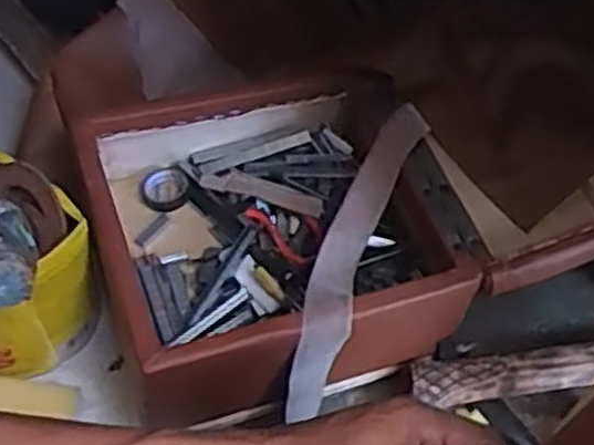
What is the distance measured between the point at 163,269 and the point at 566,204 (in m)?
0.373

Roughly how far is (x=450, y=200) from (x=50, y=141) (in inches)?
15.21

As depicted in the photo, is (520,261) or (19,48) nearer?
(520,261)

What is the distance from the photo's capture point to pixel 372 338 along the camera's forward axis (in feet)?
2.298

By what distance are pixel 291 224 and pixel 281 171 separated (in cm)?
6.1

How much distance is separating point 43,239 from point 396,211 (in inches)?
11.96

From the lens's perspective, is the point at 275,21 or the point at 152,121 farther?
the point at 275,21

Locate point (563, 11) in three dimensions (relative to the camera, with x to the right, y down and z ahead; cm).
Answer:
(25.4, -20.1, 80.5)

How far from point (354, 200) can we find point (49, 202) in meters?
0.262

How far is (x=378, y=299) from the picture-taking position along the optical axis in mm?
682

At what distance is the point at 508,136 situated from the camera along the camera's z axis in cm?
80.9

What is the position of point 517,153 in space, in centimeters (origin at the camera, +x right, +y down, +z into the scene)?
(20.9, -6.6, 79.8)

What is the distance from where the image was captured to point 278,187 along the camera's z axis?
824 millimetres

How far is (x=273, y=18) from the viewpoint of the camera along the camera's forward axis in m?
0.905

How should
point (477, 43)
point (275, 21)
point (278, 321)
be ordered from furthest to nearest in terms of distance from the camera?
point (275, 21) → point (477, 43) → point (278, 321)

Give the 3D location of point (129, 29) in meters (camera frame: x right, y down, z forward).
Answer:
(-0.169, -0.196, 0.884)

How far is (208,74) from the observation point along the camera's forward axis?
90.7 centimetres

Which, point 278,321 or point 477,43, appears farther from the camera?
point 477,43

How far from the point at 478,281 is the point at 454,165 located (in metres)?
0.124

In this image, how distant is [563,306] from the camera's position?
0.832m

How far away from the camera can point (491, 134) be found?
0.812 metres

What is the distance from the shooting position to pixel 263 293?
2.449 feet

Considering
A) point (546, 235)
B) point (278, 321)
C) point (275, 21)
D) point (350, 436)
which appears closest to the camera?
point (350, 436)
